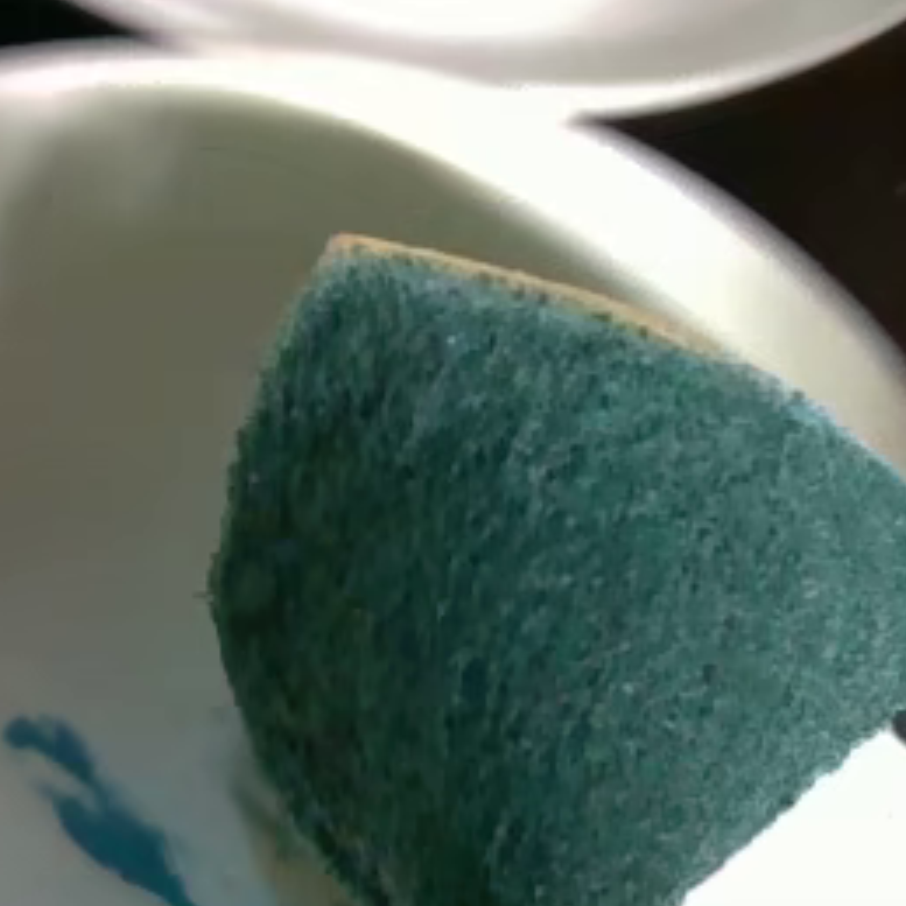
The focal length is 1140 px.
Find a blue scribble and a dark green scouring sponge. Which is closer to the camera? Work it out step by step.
Blue scribble: at (117, 837), depth ≈ 11.3 cm
Dark green scouring sponge: at (589, 589), depth ≈ 8.5 cm
Comparison: 8.5 < 11.3
Closer: dark green scouring sponge
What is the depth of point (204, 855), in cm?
11.7
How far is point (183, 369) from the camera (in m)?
0.114
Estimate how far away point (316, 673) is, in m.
0.087
